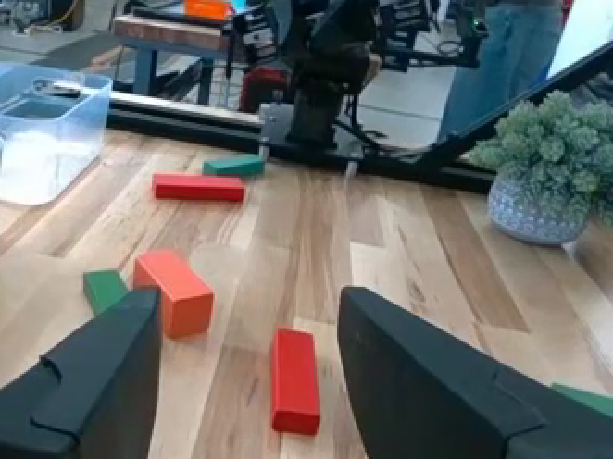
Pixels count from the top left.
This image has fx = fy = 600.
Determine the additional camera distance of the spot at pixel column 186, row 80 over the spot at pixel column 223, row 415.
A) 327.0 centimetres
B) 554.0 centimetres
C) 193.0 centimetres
C) 193.0 centimetres

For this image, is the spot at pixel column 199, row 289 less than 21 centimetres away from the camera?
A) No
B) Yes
A) No

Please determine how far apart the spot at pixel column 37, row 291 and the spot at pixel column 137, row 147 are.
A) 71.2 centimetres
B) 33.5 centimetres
B) 33.5 centimetres

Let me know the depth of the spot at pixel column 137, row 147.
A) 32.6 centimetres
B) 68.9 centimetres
B) 68.9 centimetres

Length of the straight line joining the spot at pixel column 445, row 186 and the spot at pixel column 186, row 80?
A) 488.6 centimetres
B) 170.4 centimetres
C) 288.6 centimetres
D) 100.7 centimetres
B) 170.4 centimetres

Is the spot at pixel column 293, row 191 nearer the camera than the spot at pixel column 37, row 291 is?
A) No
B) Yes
A) No

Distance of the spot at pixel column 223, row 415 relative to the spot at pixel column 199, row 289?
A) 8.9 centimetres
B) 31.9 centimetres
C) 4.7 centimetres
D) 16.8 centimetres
A) 8.9 centimetres

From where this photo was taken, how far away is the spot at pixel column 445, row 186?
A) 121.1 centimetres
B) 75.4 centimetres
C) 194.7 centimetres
B) 75.4 centimetres

